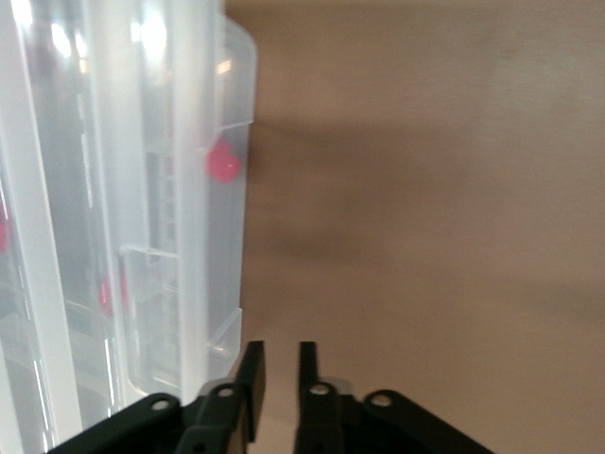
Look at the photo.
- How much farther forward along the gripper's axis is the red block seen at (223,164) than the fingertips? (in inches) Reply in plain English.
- Counting only the direction the gripper points, the red block seen at (223,164) is ahead of the jaw tips by 6.2in.
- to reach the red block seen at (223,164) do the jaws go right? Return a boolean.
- false
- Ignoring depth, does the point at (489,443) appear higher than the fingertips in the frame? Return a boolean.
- False.
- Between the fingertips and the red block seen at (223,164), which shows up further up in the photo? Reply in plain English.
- The red block seen at (223,164) is further up in the photo.
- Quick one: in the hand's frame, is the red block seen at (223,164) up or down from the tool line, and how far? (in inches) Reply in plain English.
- For the arm to point straight at the red block seen at (223,164), its up/down shift in gripper coordinates is 3.8in up.
